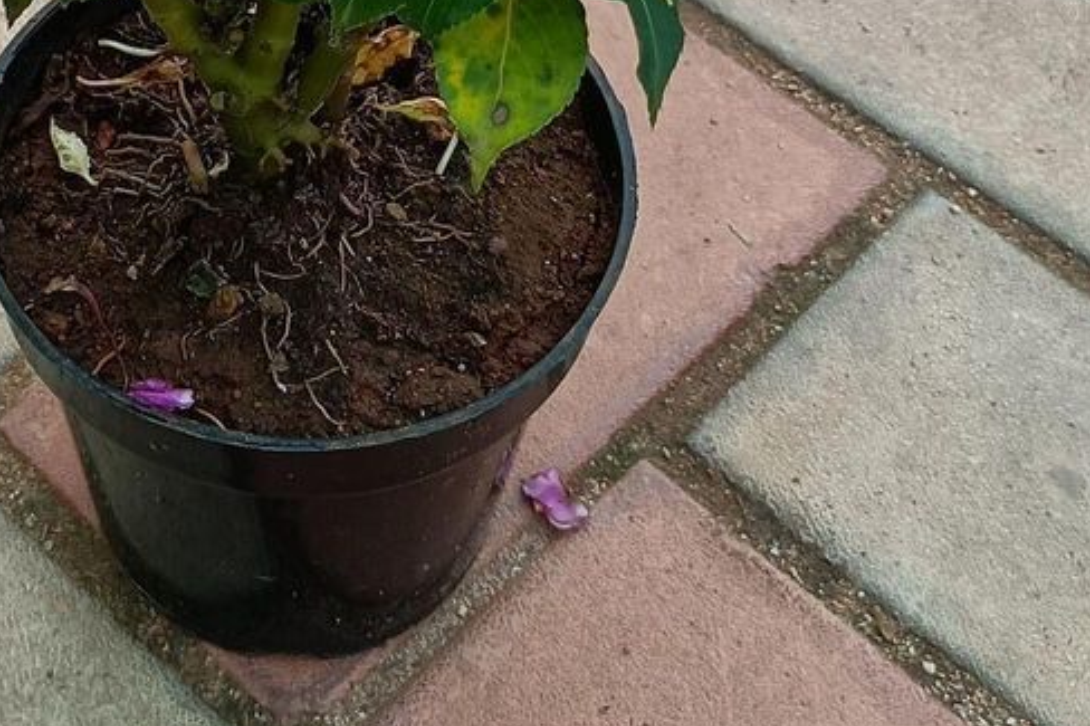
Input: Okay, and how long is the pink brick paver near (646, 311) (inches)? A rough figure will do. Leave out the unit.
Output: 8
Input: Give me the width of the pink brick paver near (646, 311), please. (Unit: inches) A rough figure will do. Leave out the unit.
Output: 4
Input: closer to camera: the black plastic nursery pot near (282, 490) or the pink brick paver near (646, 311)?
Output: black plastic nursery pot
